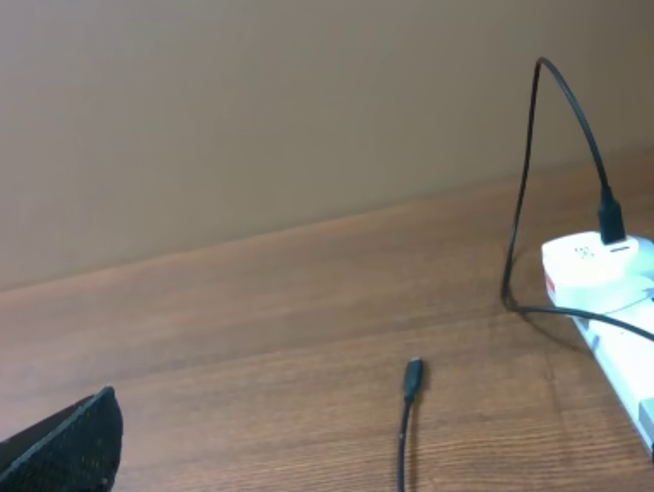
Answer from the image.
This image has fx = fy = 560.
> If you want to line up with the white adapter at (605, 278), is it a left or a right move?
That's right.
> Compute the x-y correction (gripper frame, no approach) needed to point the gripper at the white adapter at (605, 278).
It's 5.1 in to the right and 3.9 in down in the gripper's frame.
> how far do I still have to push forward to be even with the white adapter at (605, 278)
8.5 in more.
